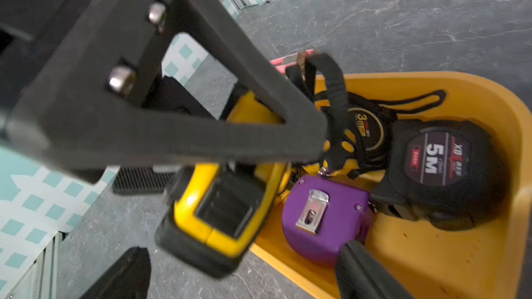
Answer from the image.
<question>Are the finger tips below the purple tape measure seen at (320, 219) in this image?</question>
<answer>Yes</answer>
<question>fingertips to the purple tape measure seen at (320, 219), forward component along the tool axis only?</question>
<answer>92 millimetres</answer>
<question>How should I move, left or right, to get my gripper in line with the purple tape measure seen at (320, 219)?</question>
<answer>Right</answer>
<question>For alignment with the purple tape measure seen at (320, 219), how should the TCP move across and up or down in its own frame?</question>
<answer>64 millimetres to the right; 74 millimetres down</answer>
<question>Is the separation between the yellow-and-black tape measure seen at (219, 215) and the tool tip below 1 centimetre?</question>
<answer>No</answer>
